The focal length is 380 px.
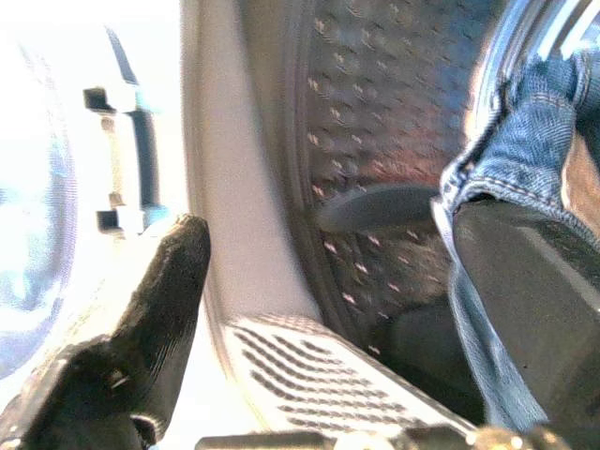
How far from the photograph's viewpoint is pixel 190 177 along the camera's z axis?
0.265 m

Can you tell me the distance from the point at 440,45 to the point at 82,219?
0.438 m

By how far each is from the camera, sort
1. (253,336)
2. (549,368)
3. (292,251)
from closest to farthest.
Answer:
(549,368) → (253,336) → (292,251)

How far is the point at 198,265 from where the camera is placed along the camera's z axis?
0.276 ft

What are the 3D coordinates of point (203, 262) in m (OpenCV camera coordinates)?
(-0.023, 0.010, 0.089)

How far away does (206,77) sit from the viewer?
0.258 metres

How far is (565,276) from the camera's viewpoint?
0.063 metres

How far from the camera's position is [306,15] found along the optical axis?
31.6 cm

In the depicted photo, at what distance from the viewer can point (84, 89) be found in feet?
0.832

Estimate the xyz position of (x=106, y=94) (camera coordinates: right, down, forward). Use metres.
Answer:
(-0.132, -0.084, 0.253)

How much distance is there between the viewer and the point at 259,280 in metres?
0.296

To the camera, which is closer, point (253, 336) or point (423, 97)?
point (253, 336)

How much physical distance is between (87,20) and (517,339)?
0.294 metres

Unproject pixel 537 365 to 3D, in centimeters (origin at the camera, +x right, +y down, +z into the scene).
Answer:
(4.4, 2.8, 7.1)

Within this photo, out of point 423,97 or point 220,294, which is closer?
point 220,294

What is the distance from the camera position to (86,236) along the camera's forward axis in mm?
274

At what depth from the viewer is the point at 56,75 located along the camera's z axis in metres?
0.256

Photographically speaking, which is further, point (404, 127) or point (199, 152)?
point (404, 127)

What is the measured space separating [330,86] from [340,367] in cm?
26.5

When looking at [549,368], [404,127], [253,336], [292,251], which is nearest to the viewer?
[549,368]

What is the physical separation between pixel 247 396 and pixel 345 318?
0.154 meters

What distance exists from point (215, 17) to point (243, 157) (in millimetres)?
97
